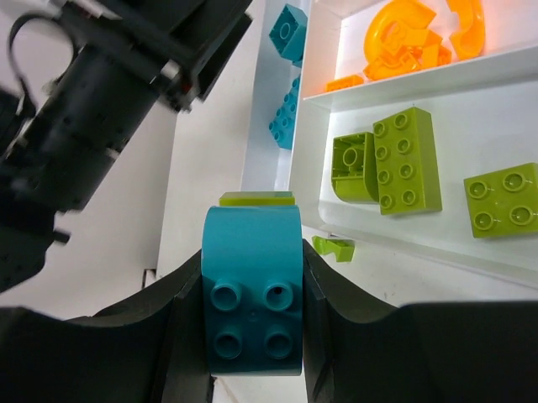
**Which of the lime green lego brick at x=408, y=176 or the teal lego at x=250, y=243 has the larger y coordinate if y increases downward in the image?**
the teal lego

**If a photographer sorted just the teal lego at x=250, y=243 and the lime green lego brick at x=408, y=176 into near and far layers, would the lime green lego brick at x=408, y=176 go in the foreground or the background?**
the background

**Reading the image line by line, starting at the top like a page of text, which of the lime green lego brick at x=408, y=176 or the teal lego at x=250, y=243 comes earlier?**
the lime green lego brick

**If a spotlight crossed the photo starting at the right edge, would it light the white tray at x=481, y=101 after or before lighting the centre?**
before

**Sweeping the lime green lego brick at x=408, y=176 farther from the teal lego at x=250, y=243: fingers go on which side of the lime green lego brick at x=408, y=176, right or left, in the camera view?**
left

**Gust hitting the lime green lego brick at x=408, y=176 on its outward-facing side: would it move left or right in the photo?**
left

